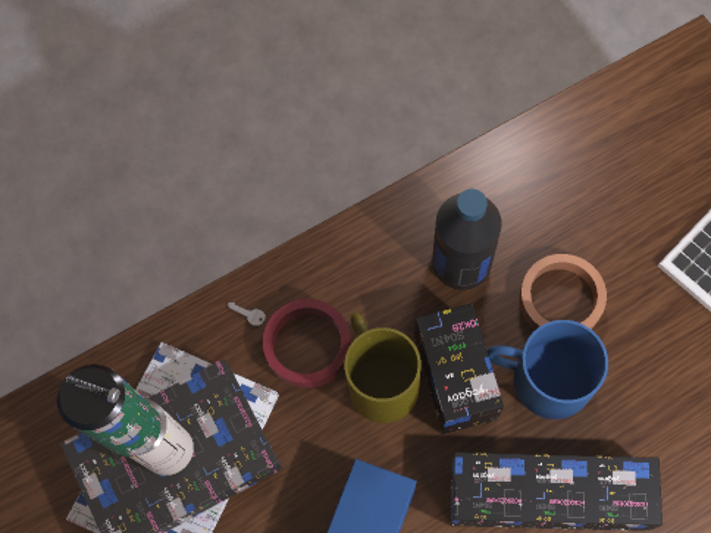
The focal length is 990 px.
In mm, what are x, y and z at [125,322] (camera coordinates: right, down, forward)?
(-445, 109, 1966)

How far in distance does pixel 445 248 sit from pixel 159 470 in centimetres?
36.8

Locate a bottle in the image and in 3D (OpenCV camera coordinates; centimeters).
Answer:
[466,240], at (11.4, -2.7, 101.9)

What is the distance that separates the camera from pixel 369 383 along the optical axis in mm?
1103

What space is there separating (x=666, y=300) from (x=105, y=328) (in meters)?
1.19

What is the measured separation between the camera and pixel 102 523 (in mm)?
1022

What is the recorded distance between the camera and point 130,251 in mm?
2017

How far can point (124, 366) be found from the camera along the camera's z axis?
44.34 inches

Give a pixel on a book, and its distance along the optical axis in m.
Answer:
(206, 480), 1.032 m

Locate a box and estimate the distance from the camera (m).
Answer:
[367,521], 0.991 m

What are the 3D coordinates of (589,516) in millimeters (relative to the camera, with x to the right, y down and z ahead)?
(236, 252, 984)

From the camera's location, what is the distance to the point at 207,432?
104.9 cm

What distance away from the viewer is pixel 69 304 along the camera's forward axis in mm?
1984

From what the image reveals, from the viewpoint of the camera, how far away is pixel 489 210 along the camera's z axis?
102.1 cm

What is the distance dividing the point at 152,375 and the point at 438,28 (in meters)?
1.30

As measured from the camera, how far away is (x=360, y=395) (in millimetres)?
995

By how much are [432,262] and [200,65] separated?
1.17 m

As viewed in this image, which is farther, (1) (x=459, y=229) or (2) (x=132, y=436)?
(1) (x=459, y=229)
